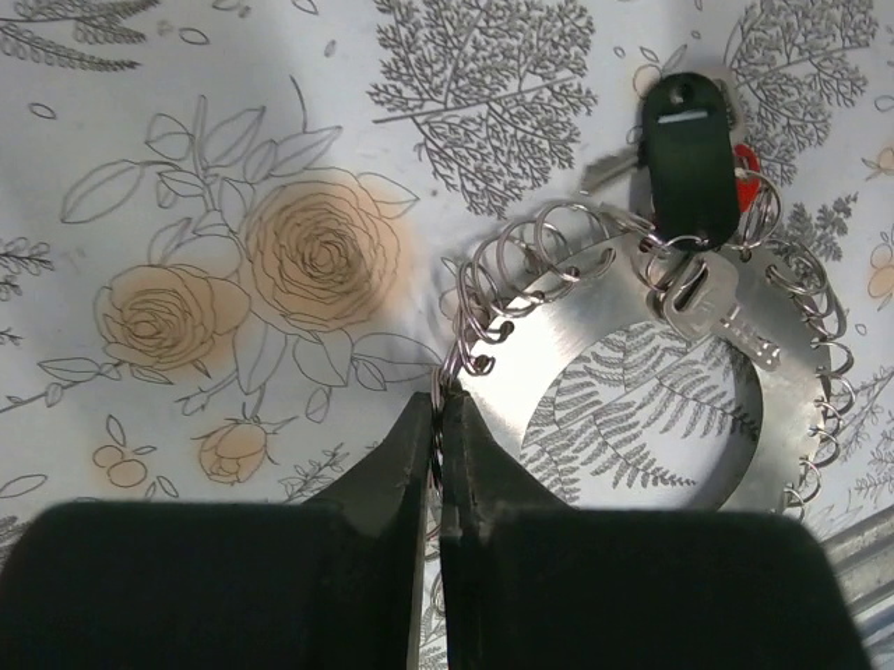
<question>In image coordinates, is the end effector's position left of the silver key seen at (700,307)? Format: JSON</question>
<answer>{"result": true}</answer>
<question>From the camera's view, is the black tag to the left of my hand? Format: JSON</question>
<answer>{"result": false}</answer>
<question>The black tag stays where it is. Does the silver key need to move up or down in the image to get there? Format: JSON</question>
<answer>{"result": "up"}</answer>
